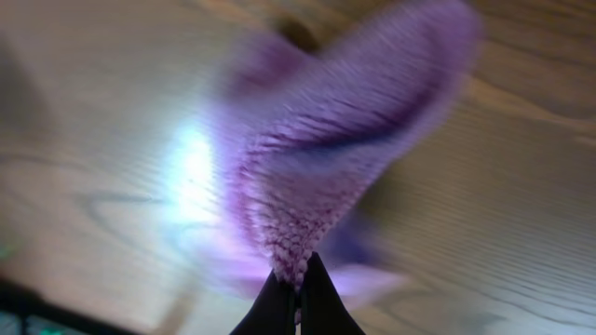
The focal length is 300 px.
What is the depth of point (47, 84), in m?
0.284
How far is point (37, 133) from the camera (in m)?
0.303
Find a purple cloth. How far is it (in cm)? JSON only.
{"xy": [323, 115], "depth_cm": 26.2}
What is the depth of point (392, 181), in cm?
27.3
